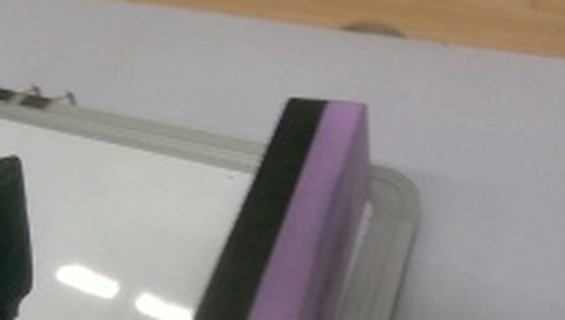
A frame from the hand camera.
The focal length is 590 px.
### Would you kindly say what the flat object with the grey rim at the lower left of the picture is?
It is a small whiteboard with a grey frame.

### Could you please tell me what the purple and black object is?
A whiteboard eraser

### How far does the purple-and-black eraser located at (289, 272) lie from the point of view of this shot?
About 164mm

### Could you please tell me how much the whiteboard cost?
Sorry, the photo can't show that.

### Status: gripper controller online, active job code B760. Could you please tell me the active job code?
B760

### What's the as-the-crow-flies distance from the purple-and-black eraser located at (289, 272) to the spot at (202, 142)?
About 121mm

